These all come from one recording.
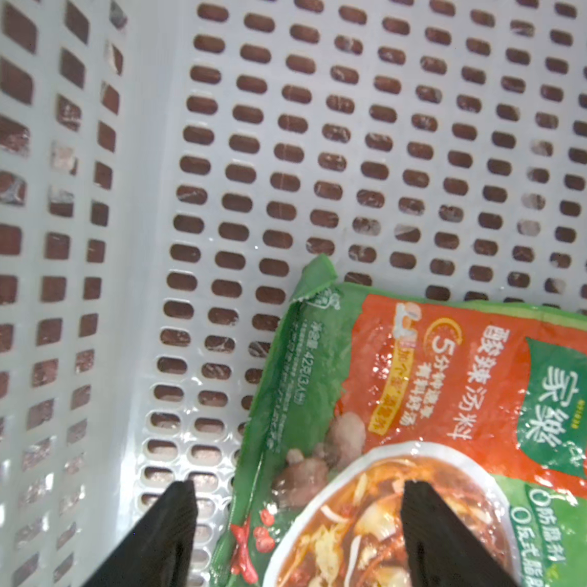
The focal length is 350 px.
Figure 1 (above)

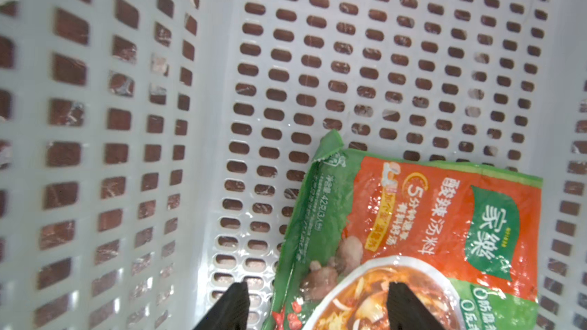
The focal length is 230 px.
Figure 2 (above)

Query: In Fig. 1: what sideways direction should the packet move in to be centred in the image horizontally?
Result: Left.
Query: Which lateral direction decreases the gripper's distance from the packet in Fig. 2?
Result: Right.
